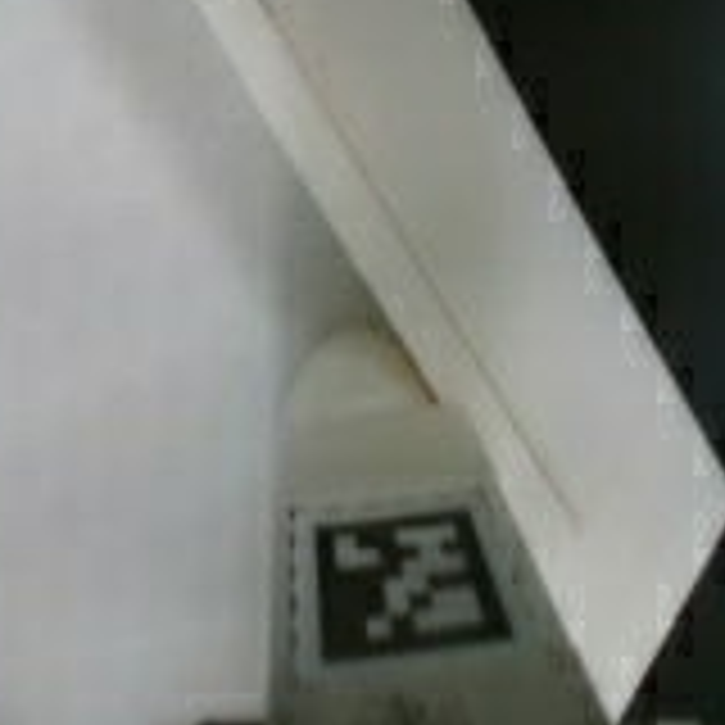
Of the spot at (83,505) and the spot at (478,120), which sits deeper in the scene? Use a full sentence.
Comparing how far the spot at (83,505) and the spot at (478,120) are from the camera, the farther is the spot at (83,505).

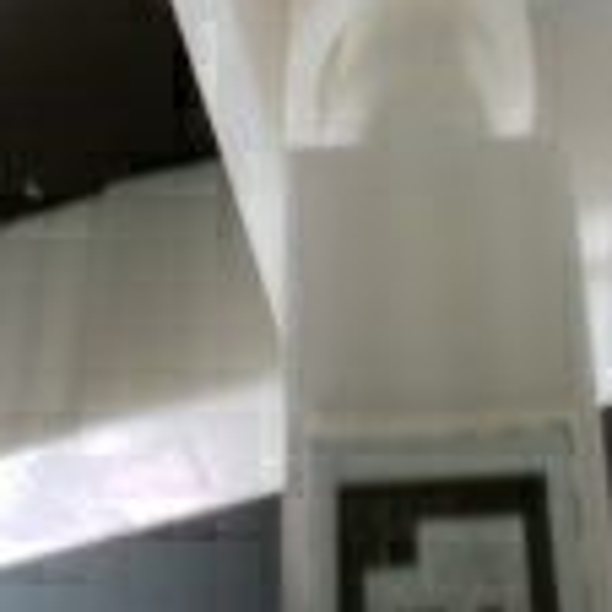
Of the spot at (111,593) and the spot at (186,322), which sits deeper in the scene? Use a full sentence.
Comparing how far the spot at (111,593) and the spot at (186,322) are from the camera, the farther is the spot at (111,593).

